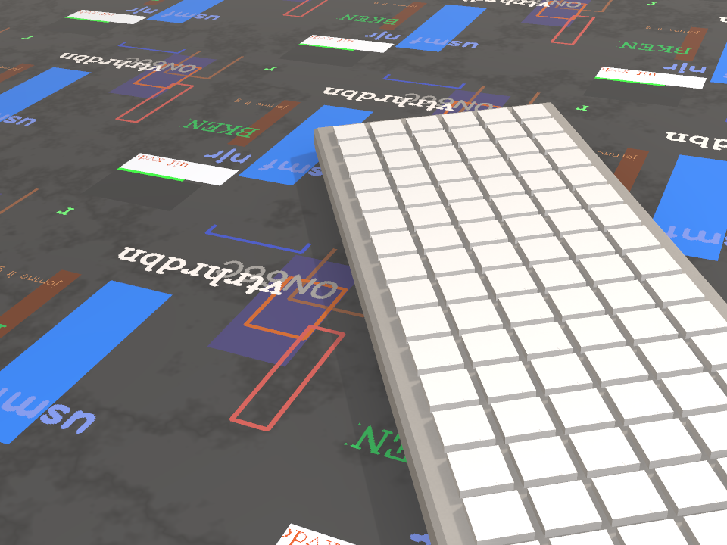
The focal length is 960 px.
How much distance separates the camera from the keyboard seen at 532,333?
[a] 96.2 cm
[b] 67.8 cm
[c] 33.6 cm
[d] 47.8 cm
c
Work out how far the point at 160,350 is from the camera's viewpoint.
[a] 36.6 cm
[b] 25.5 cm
a
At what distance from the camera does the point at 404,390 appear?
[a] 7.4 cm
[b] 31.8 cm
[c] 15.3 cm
b
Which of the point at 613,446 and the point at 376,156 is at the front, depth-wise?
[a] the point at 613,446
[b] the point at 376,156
a
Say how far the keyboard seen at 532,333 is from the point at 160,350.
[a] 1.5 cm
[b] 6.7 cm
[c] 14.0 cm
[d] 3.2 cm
c
